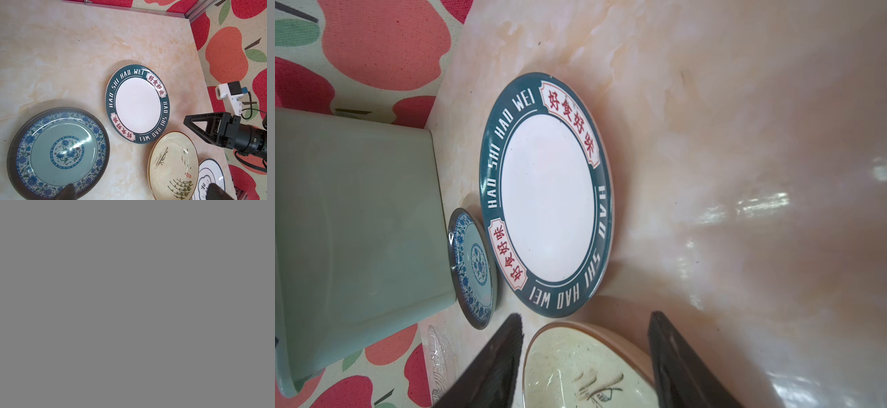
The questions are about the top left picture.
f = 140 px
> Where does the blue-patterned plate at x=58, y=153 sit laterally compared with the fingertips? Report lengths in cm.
left by 14.4
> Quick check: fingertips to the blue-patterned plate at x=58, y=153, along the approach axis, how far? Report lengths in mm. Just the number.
123
